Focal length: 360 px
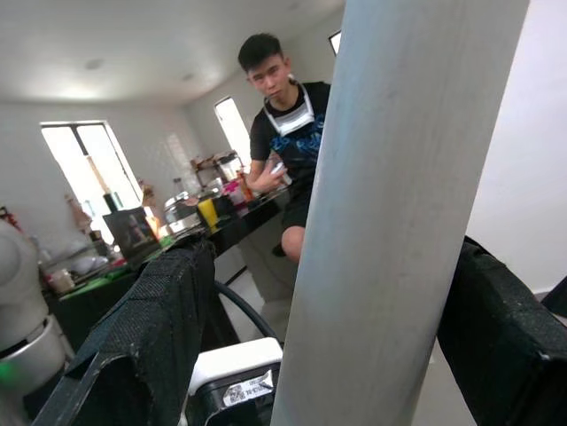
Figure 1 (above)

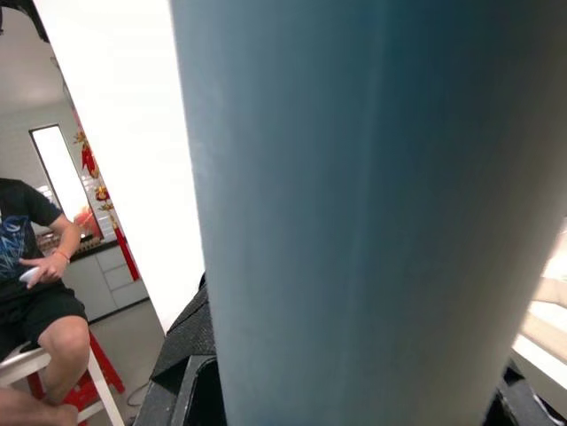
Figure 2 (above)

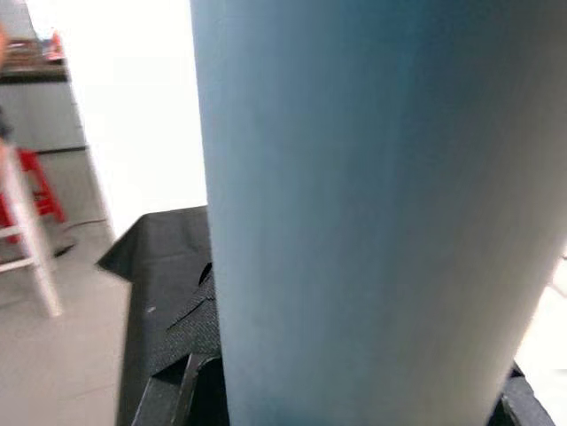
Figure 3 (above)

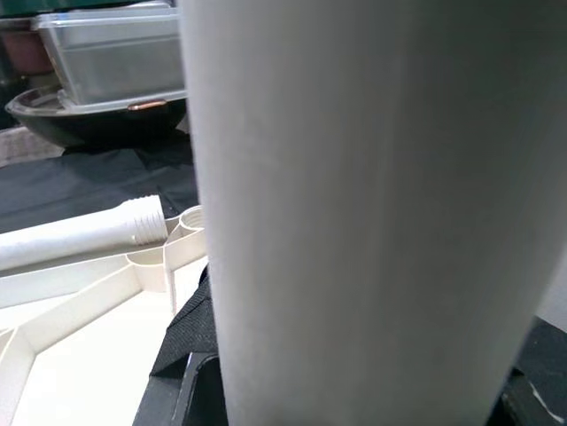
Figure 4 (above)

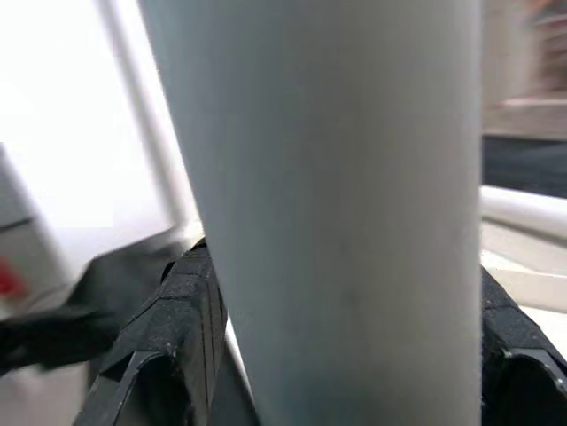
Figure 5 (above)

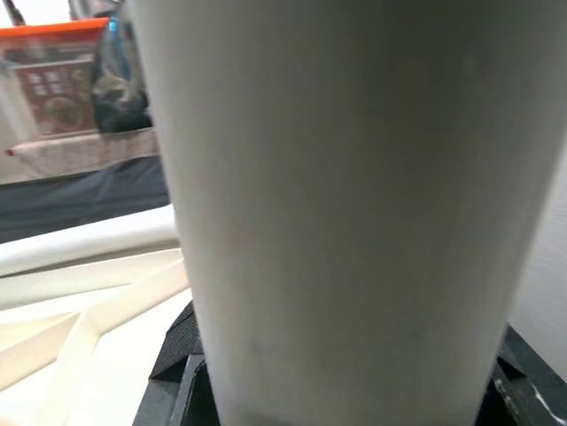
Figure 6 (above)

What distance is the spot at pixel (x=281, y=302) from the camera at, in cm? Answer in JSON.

{"result_cm": 5.3}

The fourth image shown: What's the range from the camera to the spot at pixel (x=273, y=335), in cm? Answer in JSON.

{"result_cm": 5.7}

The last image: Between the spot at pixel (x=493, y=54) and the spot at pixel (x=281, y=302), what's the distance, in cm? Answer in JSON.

{"result_cm": 4.1}

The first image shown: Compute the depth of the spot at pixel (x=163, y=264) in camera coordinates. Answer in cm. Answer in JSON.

{"result_cm": 8.3}

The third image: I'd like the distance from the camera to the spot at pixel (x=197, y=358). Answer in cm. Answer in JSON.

{"result_cm": 6.3}

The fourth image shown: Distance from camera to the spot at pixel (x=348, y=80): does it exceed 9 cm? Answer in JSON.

{"result": false}

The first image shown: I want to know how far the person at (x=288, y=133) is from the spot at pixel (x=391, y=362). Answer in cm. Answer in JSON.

{"result_cm": 122.0}

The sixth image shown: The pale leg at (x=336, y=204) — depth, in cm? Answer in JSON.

{"result_cm": 4.5}

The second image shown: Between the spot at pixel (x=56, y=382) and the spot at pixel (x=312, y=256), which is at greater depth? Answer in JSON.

{"result": "spot at pixel (x=56, y=382)"}

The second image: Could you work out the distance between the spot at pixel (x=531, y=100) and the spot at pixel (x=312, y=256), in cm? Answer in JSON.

{"result_cm": 3.1}

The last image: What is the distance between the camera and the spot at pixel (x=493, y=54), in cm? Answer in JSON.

{"result_cm": 3.9}

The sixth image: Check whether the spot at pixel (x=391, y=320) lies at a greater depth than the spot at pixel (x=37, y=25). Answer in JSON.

{"result": false}

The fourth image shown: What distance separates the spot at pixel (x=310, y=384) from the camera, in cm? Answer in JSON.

{"result_cm": 5.9}

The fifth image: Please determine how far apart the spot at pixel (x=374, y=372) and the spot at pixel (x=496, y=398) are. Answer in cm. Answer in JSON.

{"result_cm": 2.5}

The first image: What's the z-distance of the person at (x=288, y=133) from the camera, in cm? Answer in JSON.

{"result_cm": 125.6}

